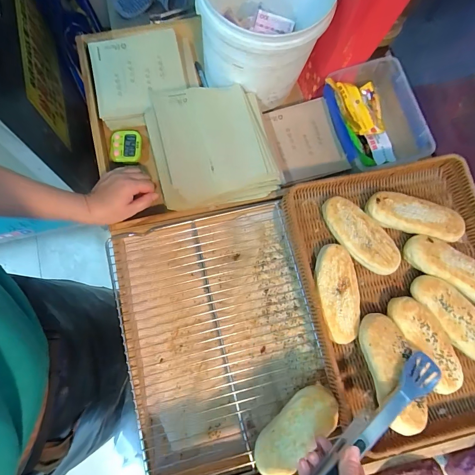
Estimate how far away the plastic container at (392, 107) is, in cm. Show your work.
Edges: (363, 63), (398, 164)
Physical span ≈ 20.3 cm
Apparent span = √((398 - 363)² + (164 - 63)²) = 107 px
Focal length ≈ 300 px
Depth = focal length · physical span / apparent span = 300 · 20.3 / 107 = 56.9 cm
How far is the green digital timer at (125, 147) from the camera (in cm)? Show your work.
Edges: (125, 130), (125, 164)
Physical span ≈ 6.6 cm
Apparent span = 164 - 130 = 34 px
Depth = focal length · physical span / apparent span = 300 · 6.6 / 34 = 58.2 cm
